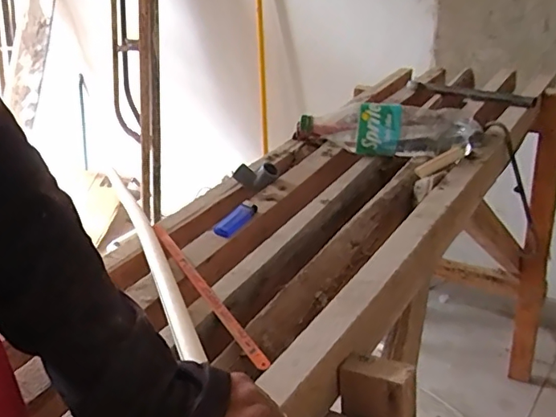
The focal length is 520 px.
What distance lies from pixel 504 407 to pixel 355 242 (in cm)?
108.2

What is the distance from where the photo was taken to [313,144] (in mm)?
990

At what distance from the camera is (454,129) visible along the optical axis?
0.905 m

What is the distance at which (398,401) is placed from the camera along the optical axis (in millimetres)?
451

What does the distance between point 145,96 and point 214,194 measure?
156.3cm

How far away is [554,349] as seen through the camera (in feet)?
5.521

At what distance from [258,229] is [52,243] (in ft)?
1.249

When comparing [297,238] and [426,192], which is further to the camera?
[426,192]

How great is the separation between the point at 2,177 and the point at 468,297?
1.857 m

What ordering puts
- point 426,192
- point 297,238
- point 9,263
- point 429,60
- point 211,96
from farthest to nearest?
1. point 211,96
2. point 429,60
3. point 426,192
4. point 297,238
5. point 9,263

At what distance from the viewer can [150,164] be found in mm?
2257

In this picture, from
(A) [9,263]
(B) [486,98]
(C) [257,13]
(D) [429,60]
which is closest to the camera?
(A) [9,263]

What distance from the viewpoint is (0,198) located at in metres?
0.310

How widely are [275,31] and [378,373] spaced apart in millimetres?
1789

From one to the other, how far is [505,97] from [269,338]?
863mm

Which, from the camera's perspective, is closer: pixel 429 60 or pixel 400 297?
pixel 400 297

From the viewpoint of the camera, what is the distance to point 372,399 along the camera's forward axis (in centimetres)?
46.0

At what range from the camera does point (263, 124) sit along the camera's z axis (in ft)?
6.960

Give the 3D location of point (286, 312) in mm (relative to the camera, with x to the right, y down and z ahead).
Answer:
(8, 111, 551)

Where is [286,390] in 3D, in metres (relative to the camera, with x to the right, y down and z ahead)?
(0.006, 0.146, 0.415)

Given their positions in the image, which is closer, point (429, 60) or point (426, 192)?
point (426, 192)

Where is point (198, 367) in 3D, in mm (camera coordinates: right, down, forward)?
(-57, 113, 363)

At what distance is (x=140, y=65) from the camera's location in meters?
2.231
